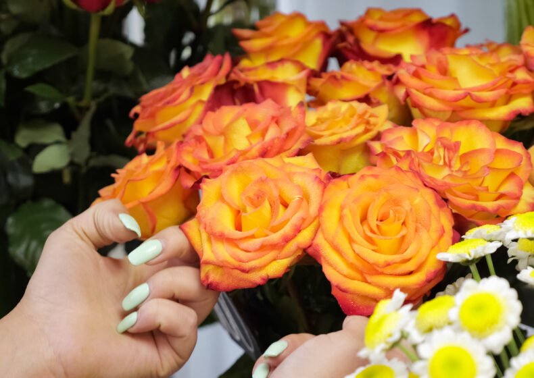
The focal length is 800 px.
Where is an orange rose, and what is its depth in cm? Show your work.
Position in the image: (380, 237)
Opposite edges: (345, 312), (411, 173)
Apparent size = sqrt((411 - 345)^2 + (312 - 173)^2) = 154 px
Actual size: about 7.4 cm
Depth = focal length * actual size / apparent size = 800 * 7.4 / 154 = 38.4 cm
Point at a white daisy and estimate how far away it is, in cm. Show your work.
Position in the image: (487, 311)
Opposite edges: (470, 279), (505, 344)
Apparent size = sqrt((505 - 470)^2 + (344 - 279)^2) = 74 px
Actual size: about 2.8 cm
Depth = focal length * actual size / apparent size = 800 * 2.8 / 74 = 30.3 cm
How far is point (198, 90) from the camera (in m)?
0.494
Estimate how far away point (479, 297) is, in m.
0.307
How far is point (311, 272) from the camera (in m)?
0.454
